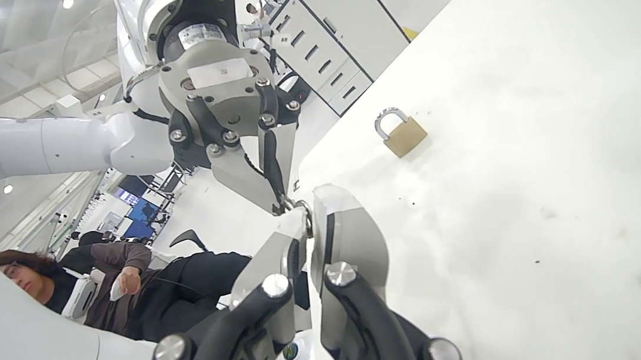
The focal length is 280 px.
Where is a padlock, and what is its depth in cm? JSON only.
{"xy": [402, 140], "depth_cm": 34.5}
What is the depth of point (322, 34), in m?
2.171
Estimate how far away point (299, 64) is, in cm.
228.1
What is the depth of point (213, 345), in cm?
6.8
